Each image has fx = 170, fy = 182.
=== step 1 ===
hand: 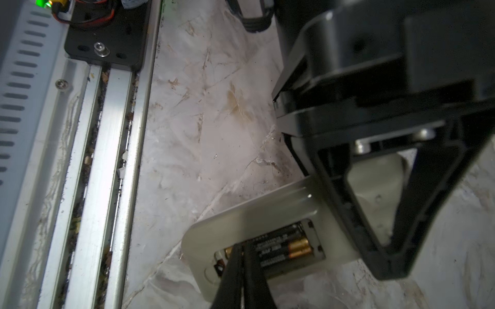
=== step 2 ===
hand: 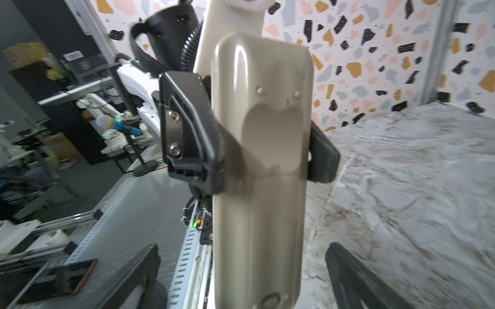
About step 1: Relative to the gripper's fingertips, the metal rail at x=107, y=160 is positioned 14 cm to the left, 0 cm up and 10 cm forward.
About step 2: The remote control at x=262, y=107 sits 7 cm from the gripper's fingertips.
